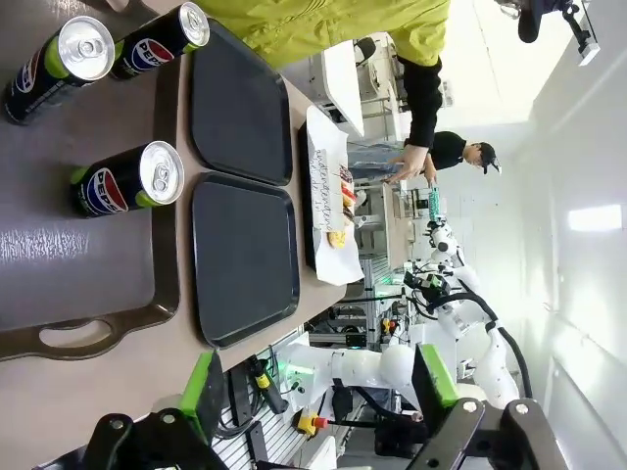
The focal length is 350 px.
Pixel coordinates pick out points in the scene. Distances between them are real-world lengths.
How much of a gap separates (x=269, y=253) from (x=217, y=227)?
0.571ft

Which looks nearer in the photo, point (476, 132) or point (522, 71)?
point (522, 71)

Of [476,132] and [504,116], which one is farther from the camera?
[476,132]

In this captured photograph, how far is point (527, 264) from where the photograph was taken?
13.381 feet

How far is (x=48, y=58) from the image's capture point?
0.159 meters

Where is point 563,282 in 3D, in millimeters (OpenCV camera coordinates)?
(2473, 301, 2998)

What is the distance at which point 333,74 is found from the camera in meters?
1.290

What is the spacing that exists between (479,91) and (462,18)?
99.5cm

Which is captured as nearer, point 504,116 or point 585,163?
point 585,163

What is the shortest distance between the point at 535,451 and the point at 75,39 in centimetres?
31.0

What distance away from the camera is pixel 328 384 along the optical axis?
3.665ft

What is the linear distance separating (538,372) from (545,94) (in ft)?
10.526

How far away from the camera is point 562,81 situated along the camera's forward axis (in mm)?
2612

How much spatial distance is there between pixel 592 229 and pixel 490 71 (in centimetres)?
240.6

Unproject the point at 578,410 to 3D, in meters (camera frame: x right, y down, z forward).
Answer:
(2.349, 1.438, 2.377)

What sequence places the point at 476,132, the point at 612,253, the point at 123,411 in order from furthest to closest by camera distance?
the point at 476,132 > the point at 612,253 > the point at 123,411

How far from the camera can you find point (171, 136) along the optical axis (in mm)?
388

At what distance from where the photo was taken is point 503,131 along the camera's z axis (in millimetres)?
4092

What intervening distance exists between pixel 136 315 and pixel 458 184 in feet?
15.698

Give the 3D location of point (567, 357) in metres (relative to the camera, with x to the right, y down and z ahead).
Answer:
(2.431, 1.032, 2.776)

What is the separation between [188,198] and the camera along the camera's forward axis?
46.0 cm

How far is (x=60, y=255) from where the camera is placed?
0.882 ft

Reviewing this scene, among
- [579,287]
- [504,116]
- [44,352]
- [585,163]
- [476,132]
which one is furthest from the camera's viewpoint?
[476,132]
